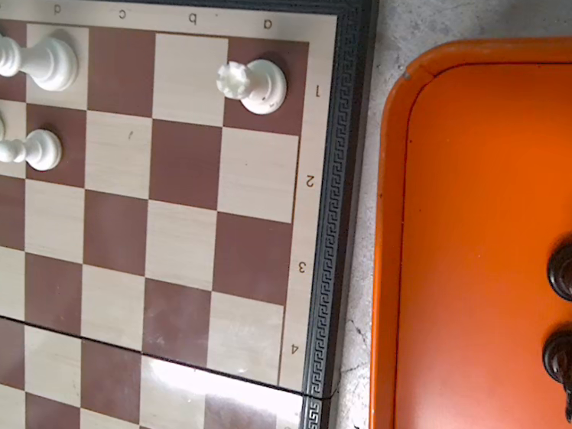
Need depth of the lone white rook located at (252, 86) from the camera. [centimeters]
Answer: 17.8 centimetres
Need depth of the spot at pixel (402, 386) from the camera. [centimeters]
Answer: 20.0 centimetres
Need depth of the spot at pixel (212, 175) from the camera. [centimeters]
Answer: 20.5 centimetres
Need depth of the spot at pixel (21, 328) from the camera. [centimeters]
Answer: 25.0 centimetres
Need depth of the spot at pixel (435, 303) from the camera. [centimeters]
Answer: 19.0 centimetres
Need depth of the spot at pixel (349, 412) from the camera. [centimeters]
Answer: 21.3 centimetres
